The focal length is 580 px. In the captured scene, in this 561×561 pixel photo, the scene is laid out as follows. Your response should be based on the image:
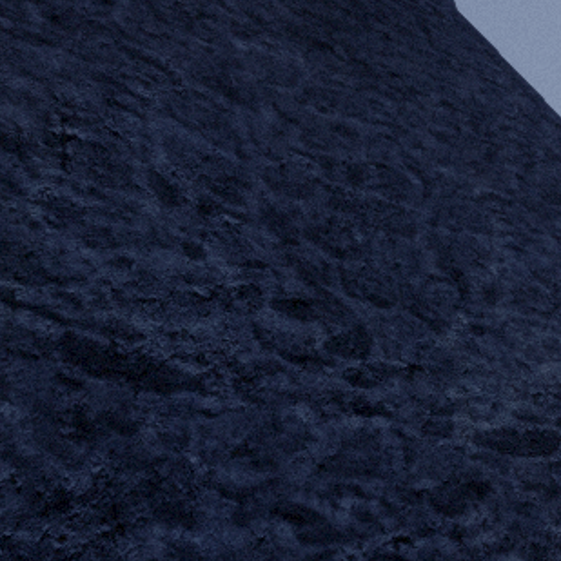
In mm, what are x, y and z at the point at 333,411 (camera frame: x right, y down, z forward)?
(212, 529, 2255)

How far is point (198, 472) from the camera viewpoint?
189 cm

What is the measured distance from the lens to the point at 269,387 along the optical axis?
2.19 metres

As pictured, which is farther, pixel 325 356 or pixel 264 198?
pixel 264 198

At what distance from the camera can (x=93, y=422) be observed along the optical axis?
182 cm

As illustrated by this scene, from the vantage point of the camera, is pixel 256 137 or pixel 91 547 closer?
pixel 91 547

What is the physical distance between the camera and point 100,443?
1.79 metres

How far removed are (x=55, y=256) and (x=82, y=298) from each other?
0.57 ft

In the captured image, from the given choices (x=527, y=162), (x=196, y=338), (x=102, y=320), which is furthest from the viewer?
(x=527, y=162)

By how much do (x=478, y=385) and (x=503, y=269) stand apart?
2.56ft

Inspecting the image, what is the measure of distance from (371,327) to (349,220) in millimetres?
569

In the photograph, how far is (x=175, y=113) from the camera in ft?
8.79

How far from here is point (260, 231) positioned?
8.44 feet

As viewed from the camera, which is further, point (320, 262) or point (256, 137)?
point (256, 137)

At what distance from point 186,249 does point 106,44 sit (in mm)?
1006

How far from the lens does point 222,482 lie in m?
1.91

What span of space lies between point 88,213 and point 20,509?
107 centimetres

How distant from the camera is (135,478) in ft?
5.85

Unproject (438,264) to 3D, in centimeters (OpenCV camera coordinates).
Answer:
(80, -7, 295)

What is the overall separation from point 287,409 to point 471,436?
2.88 feet

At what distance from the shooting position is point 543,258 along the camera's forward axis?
328 centimetres

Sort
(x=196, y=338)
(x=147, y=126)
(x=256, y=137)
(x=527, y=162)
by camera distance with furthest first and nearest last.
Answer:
(x=527, y=162) → (x=256, y=137) → (x=147, y=126) → (x=196, y=338)

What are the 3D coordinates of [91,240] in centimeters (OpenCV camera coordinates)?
(-67, -12, 216)
